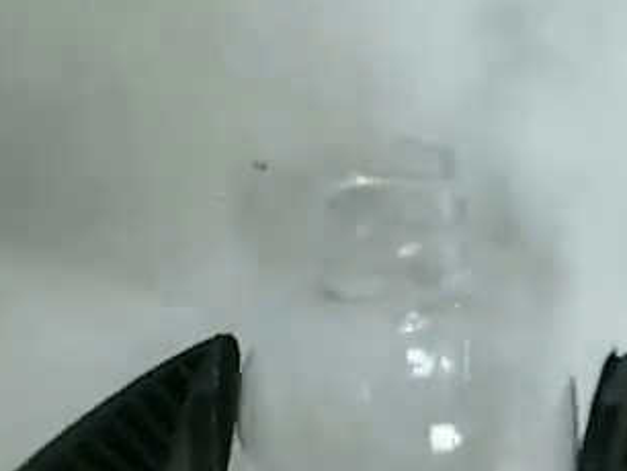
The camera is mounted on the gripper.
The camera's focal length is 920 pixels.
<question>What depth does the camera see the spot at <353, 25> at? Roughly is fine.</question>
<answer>0.13 m</answer>
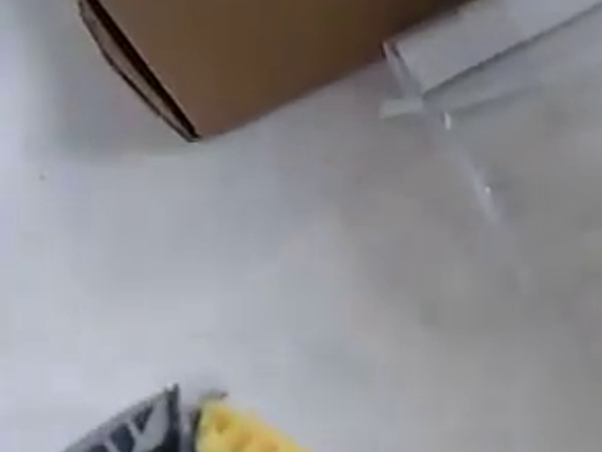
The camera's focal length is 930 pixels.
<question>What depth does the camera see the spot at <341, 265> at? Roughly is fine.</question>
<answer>0.22 m</answer>
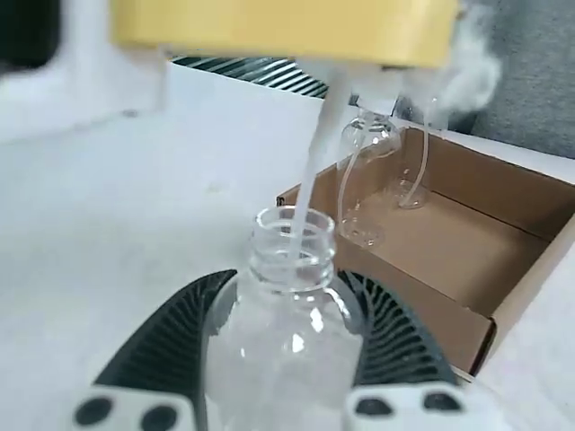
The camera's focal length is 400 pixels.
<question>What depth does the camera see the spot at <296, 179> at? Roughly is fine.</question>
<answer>0.43 m</answer>
